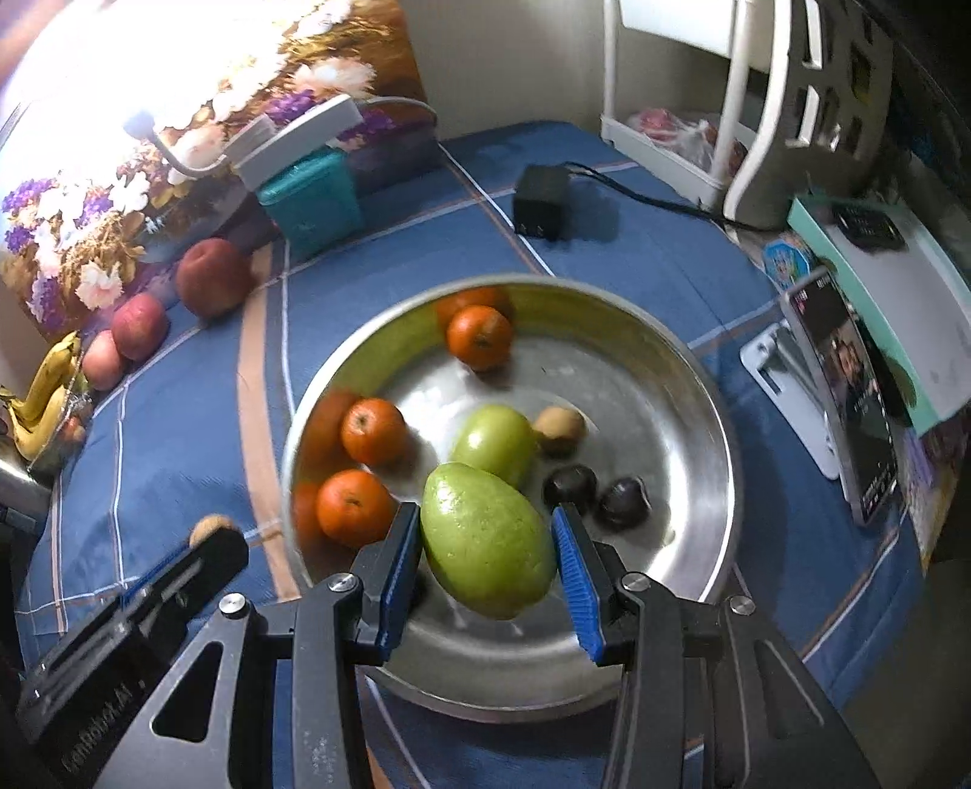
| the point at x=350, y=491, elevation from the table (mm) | 30 |
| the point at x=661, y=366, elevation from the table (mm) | 20 |
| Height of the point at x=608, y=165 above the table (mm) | 0 |
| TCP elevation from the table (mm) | 57 |
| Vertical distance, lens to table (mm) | 189 |
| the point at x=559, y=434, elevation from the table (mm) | 19 |
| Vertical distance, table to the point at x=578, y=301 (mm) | 27 |
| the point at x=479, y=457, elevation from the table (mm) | 34 |
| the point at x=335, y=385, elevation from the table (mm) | 25 |
